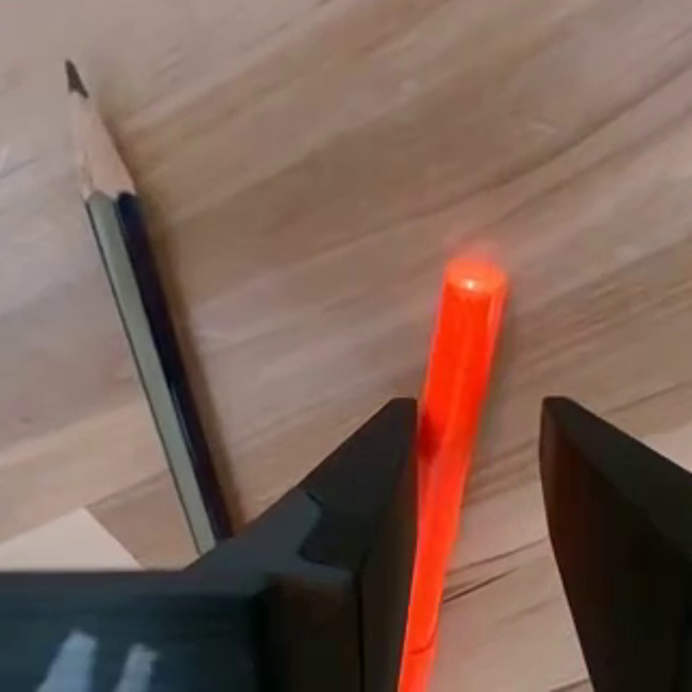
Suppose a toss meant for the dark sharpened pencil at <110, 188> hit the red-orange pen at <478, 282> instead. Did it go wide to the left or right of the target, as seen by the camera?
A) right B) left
A) right
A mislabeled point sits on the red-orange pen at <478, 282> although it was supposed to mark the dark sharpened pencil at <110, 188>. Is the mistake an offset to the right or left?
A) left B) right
B) right
